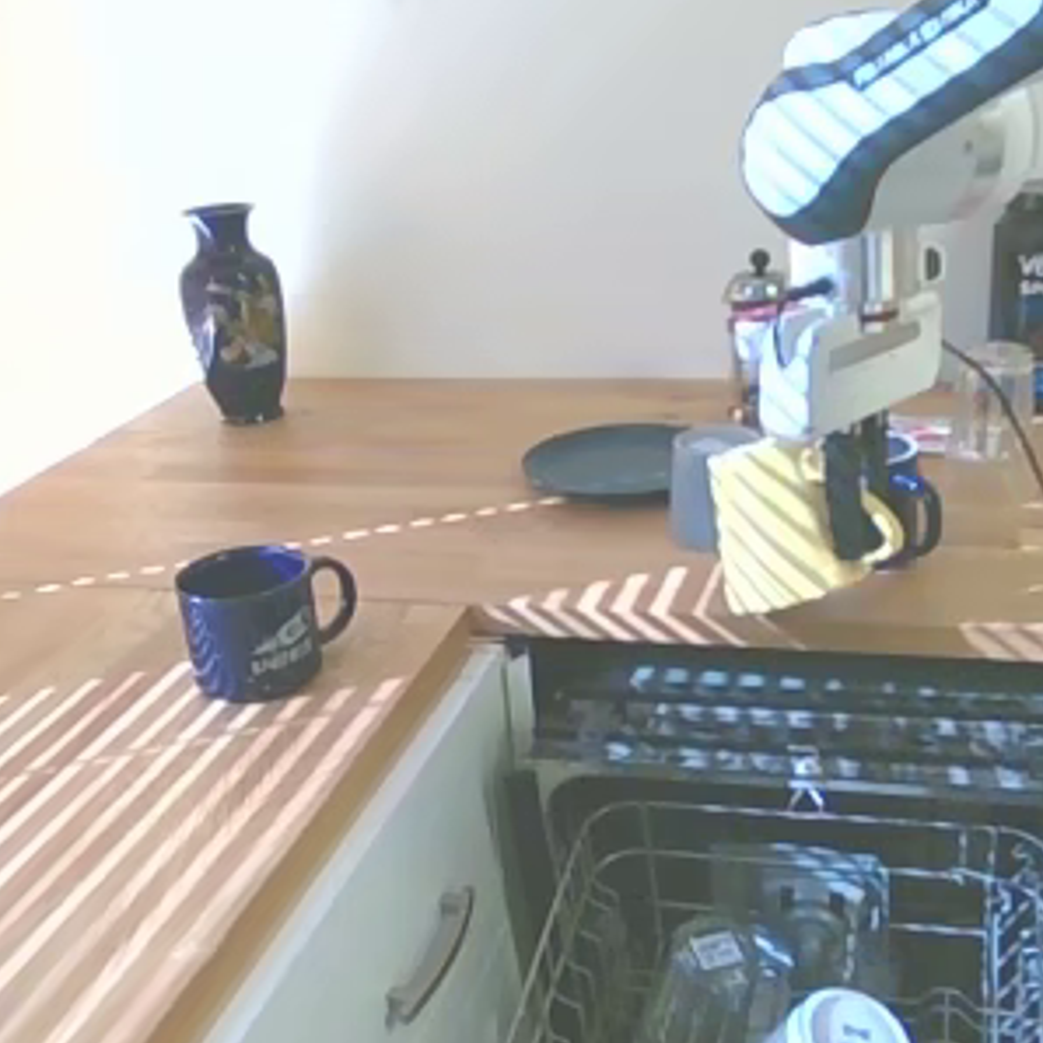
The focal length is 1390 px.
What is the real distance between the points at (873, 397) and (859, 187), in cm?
22.0
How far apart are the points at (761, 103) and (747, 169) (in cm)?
3.6
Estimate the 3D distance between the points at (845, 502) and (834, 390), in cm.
9.6
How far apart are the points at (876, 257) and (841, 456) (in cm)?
13.8
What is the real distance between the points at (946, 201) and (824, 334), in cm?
11.8
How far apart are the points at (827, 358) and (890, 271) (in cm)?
6.9
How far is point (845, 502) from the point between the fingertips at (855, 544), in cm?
3.9
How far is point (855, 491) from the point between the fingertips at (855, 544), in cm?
4.9
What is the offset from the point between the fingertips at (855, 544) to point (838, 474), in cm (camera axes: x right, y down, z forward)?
-1.9, -4.8, -3.1
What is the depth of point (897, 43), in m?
0.695
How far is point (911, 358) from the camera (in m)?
0.979
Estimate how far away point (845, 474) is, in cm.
95.2
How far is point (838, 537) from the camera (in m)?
0.981
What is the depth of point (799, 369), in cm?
86.7
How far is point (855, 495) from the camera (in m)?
0.955
